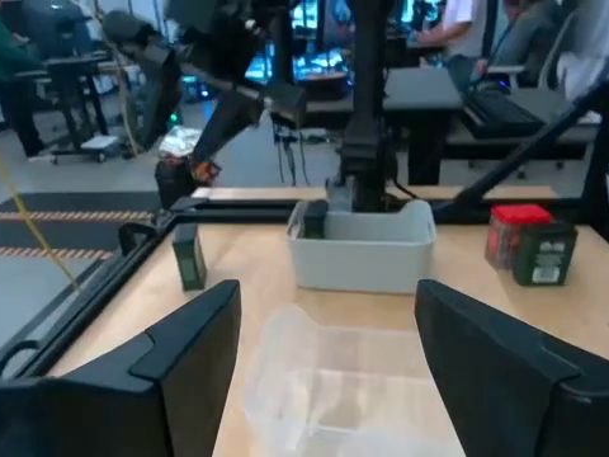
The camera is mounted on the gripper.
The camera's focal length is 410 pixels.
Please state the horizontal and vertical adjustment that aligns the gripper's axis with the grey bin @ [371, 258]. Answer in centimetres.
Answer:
right by 9.3 cm and down by 15.4 cm
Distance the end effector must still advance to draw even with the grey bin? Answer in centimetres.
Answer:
38.4 cm
